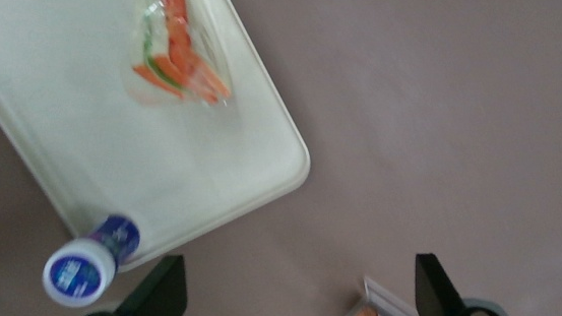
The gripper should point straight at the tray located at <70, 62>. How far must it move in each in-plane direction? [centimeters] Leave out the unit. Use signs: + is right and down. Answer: -25.5, -8.4
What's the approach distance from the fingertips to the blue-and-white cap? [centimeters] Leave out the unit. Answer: 18.0
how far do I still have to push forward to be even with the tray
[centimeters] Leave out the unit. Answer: 25.3
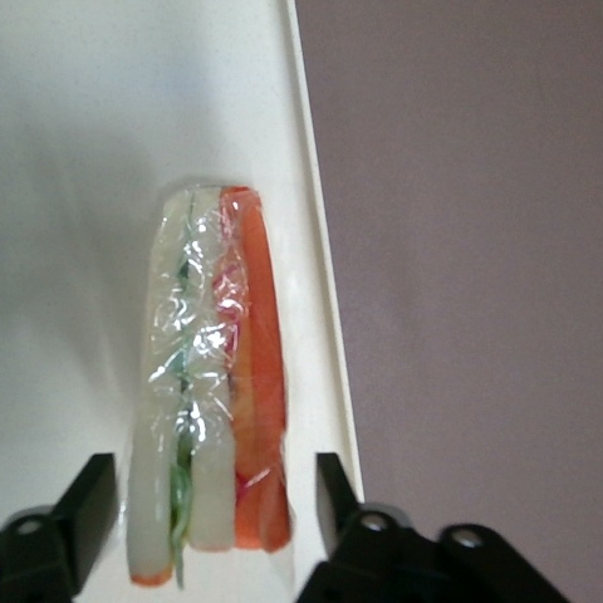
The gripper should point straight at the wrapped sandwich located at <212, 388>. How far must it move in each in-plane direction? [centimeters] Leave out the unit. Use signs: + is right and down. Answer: -0.2, -2.6
